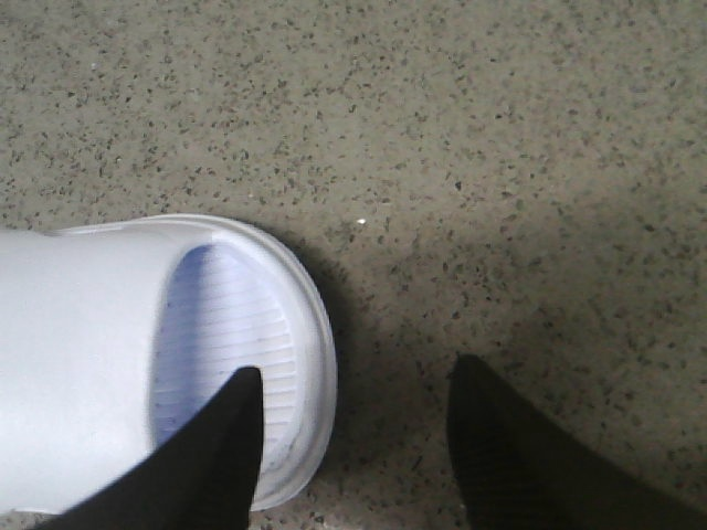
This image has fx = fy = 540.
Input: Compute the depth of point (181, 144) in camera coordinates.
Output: 22.7 cm from the camera.
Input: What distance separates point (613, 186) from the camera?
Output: Looks like 18.0 cm.
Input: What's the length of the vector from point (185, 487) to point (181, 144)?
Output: Around 18.1 cm.
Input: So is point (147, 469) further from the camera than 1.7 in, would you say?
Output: yes
